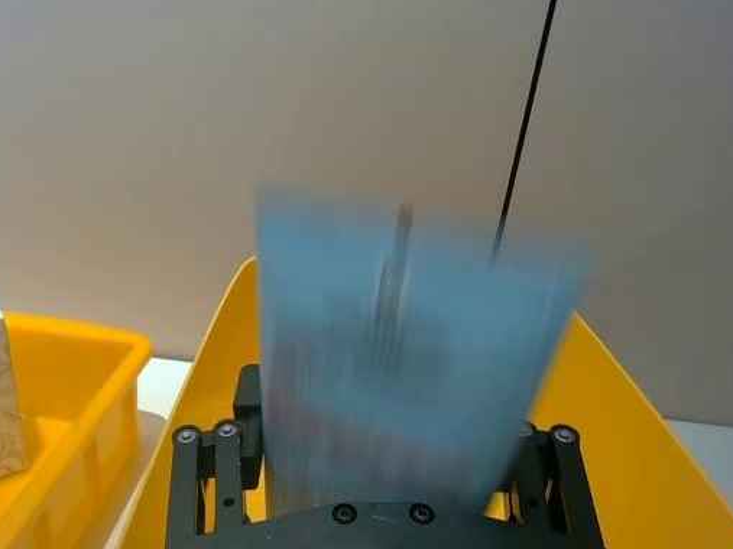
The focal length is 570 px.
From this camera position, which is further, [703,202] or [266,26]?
[703,202]

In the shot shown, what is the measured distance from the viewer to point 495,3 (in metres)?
0.342

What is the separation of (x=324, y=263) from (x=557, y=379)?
0.268 metres

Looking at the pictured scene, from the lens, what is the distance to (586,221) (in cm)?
39.7

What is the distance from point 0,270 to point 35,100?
139mm

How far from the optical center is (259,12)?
34.4 centimetres

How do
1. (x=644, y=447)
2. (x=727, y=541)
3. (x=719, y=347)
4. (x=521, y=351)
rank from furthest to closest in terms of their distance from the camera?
(x=719, y=347) > (x=644, y=447) > (x=727, y=541) > (x=521, y=351)

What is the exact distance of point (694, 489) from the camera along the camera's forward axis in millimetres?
229

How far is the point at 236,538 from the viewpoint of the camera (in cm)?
11.3

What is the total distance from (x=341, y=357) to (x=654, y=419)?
0.196 meters

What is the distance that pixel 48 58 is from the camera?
0.353m

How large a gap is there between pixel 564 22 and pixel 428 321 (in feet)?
0.982

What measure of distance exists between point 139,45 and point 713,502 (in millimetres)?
382

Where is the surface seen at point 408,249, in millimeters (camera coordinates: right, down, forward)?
(8, -5, 113)

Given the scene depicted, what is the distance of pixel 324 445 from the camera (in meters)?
0.132

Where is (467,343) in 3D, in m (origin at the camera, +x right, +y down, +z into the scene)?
(0.021, 0.014, 0.119)

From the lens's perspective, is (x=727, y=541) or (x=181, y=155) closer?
(x=727, y=541)

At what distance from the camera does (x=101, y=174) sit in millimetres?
385

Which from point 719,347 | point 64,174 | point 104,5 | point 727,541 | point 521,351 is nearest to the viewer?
point 521,351

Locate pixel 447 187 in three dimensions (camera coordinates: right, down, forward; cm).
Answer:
(5.4, -5.9, 38.9)

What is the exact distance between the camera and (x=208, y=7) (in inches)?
13.47

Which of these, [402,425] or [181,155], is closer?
[402,425]

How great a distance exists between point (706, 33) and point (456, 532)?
35.5 centimetres
